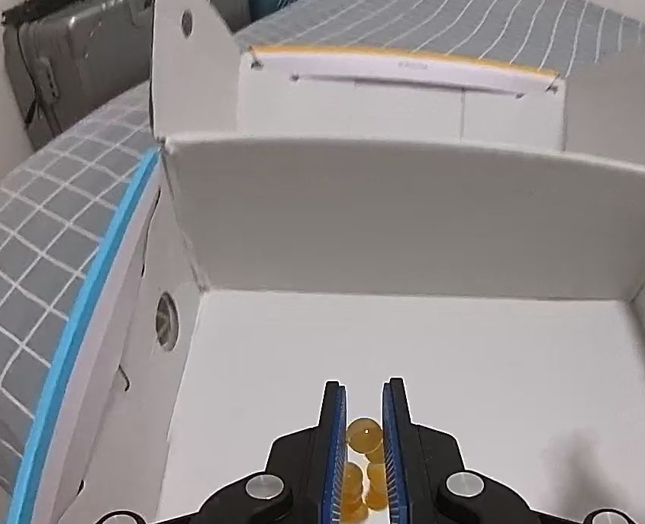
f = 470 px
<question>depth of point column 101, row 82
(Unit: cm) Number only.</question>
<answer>64</answer>
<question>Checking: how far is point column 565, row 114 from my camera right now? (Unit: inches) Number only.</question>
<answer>17</answer>
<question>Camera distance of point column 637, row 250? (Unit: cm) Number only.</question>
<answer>27</answer>
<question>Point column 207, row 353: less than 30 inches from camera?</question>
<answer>yes</answer>
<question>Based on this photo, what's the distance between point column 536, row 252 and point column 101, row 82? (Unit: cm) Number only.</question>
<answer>67</answer>
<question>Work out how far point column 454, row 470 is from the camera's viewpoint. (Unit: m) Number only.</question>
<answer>0.08</answer>
